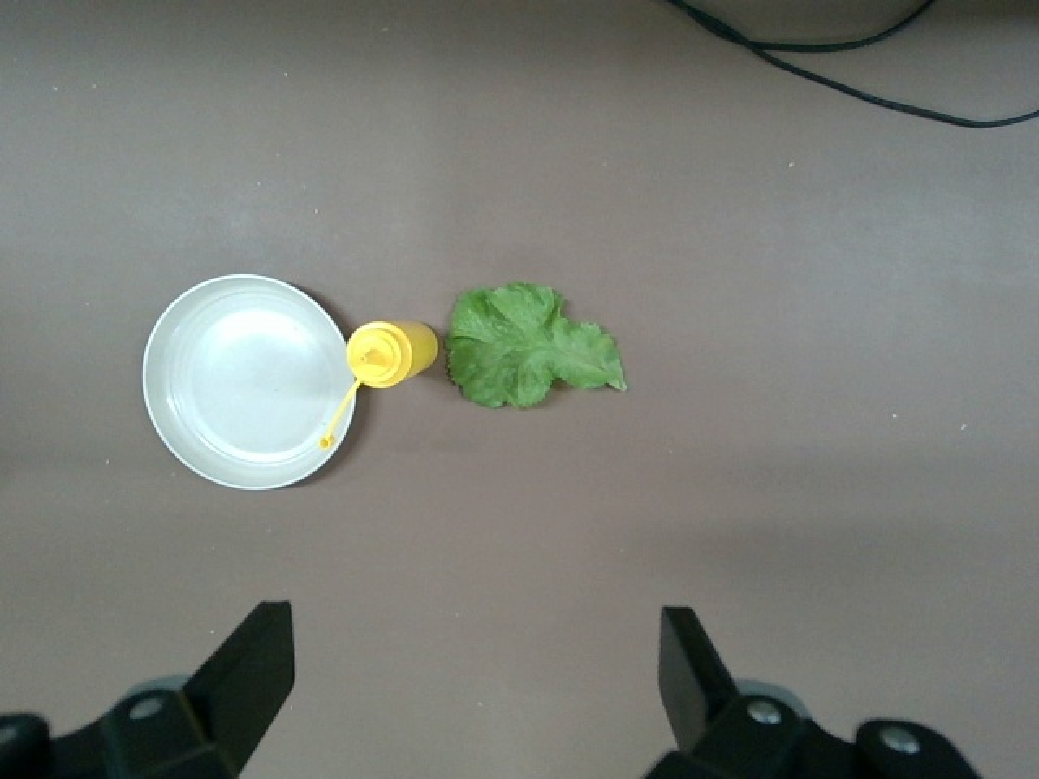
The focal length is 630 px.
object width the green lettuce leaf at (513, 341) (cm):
14.0
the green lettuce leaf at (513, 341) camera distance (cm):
56.2
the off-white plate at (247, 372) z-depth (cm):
58.7
